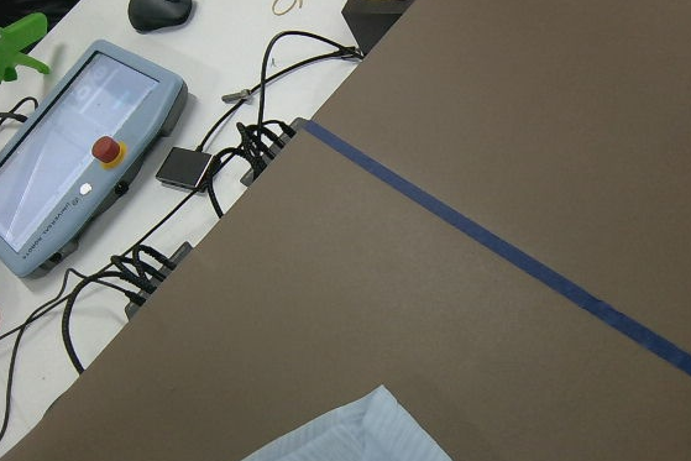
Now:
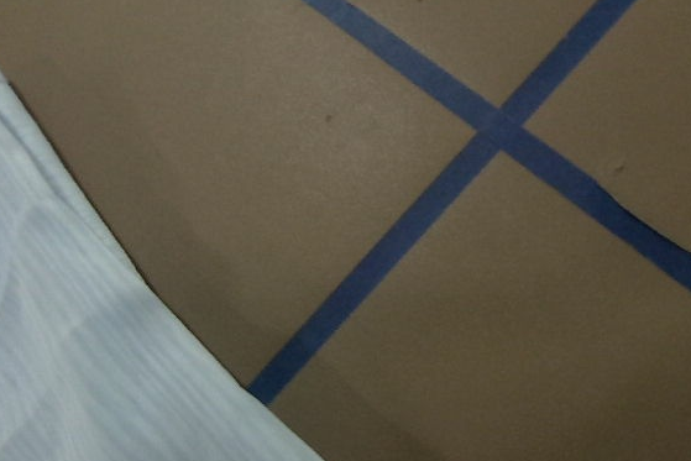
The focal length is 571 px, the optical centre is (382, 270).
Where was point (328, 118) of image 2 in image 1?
[689, 444]
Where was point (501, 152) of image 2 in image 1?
out of view
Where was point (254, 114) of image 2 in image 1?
[621, 436]
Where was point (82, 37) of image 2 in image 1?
[449, 360]
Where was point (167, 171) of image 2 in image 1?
out of view
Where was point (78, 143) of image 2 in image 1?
[465, 450]
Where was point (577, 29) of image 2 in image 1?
out of view
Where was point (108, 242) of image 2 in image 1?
out of view
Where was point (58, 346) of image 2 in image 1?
out of view
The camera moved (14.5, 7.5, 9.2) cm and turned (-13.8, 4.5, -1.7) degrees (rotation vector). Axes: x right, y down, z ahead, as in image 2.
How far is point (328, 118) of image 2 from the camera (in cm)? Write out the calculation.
In image 1: (689, 444)
Lens distortion: small
With the camera's turn undone = (689, 444) rotated by (13.8, -4.5, 1.7) degrees = (619, 305)
Shift in x = 619 - 328 = 291 px
Pixels from centre = 619 - 382 = 237 px
Depth = (focal length * move right - pixels from centre * move ahead) / shift = (571 * 14.5 - 237 * 9.2) / 291 = (8279.5 - 2180.4) / 291 = 6099.1 / 291 = 21.0 cm
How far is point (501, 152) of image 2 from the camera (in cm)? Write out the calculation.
In image 1: out of view, so can't triangulate
Depth: about 18.8 cm
